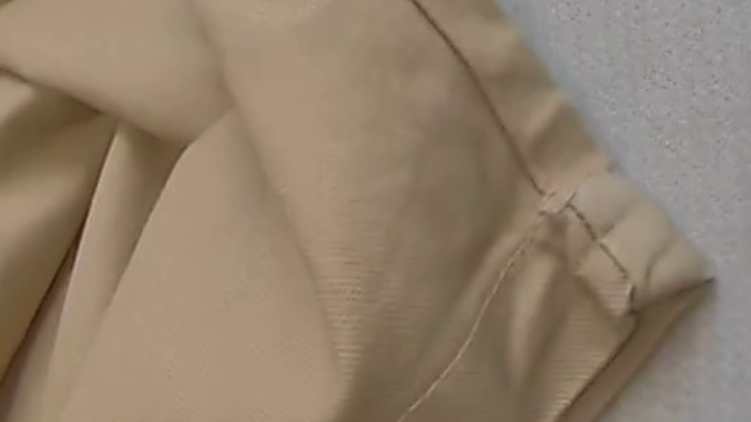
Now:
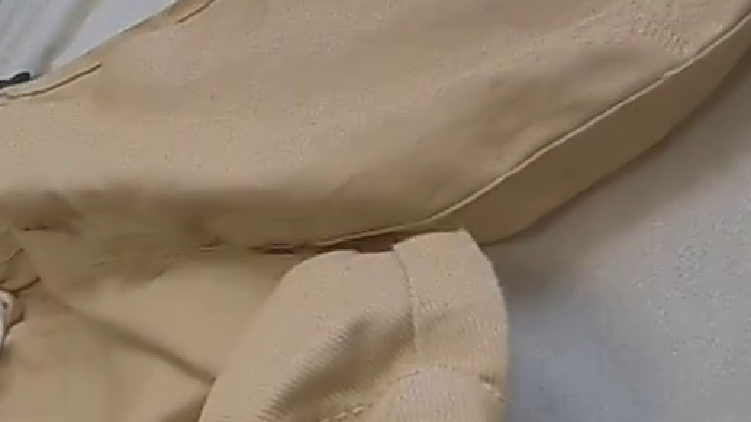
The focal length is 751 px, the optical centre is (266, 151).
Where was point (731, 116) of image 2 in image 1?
out of view
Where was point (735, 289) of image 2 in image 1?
out of view
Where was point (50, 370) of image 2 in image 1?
out of view
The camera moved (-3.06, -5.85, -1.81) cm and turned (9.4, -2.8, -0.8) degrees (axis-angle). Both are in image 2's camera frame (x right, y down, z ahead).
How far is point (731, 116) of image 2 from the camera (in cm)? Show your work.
Match in image 1: out of view, so can't triangulate
Depth by eye ≈ 15.5 cm
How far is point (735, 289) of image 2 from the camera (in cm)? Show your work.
Match in image 1: out of view, so can't triangulate
Depth by eye ≈ 13.6 cm
